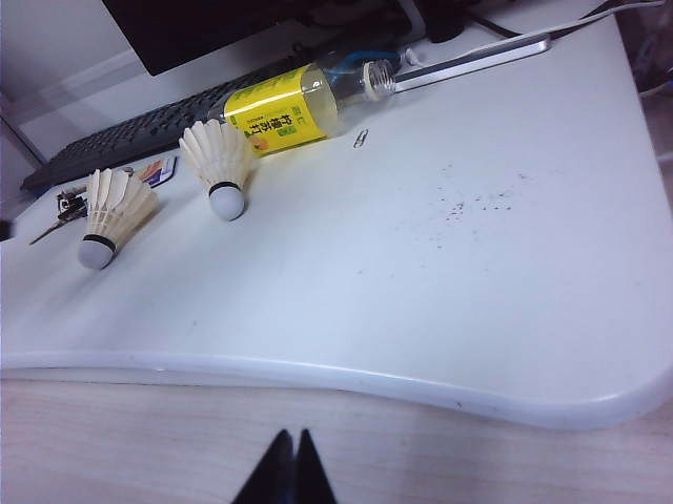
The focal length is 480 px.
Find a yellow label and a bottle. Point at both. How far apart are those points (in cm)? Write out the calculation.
Yellow label: pixel (269, 110), depth ≈ 42.2 cm
Bottle: pixel (309, 104), depth ≈ 41.2 cm
Difference across the image ≈ 3.6 cm
Depth difference = 42.2 - 41.2 = 1.0 cm
Straight-line distance = sqrt(difference across the image^2 + depth difference^2) = sqrt(3.6^2 + 1.0^2) = 3.7 cm
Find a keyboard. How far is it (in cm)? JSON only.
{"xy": [153, 131], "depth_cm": 60.6}
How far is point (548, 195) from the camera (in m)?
0.251
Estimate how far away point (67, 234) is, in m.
0.524
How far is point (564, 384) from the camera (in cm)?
17.2
